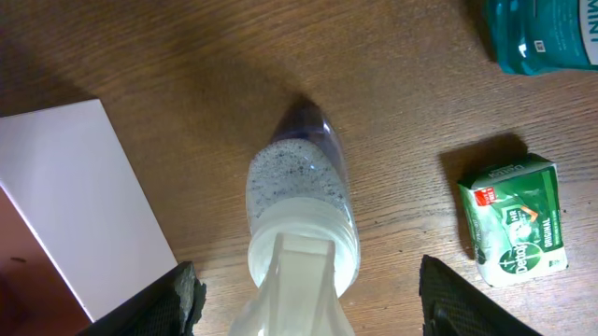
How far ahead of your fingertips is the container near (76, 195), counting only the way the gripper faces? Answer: 9.3 centimetres
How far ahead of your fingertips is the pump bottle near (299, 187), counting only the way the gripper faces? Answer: 3.5 centimetres
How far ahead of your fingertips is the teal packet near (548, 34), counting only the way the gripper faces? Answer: 8.2 centimetres
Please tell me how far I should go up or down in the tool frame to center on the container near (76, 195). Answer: down: 2.4 centimetres
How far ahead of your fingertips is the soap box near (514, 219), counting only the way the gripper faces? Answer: 9.5 centimetres
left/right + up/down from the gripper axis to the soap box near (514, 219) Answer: right: 14.3 centimetres and down: 4.2 centimetres
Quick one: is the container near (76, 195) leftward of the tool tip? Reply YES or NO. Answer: YES
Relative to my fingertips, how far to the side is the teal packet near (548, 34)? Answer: right: 11.7 centimetres
